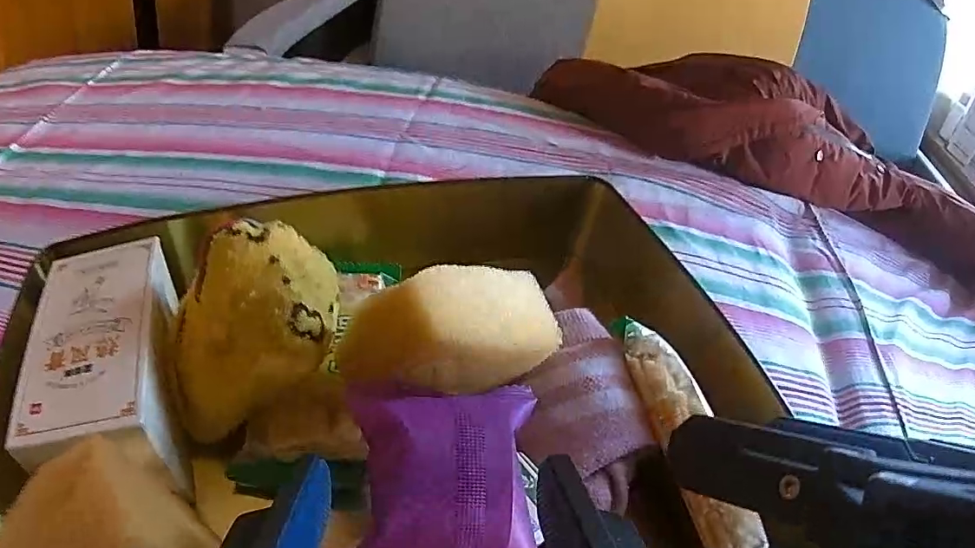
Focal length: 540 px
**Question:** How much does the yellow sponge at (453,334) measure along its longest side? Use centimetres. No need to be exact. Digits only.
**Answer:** 7

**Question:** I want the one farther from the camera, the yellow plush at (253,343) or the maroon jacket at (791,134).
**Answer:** maroon jacket

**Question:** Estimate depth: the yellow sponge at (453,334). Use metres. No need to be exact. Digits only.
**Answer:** 0.14

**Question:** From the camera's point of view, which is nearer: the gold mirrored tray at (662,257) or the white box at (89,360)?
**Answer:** white box

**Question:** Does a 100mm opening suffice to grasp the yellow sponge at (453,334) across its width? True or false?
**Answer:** true

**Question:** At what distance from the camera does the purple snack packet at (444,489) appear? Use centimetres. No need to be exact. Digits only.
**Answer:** 13

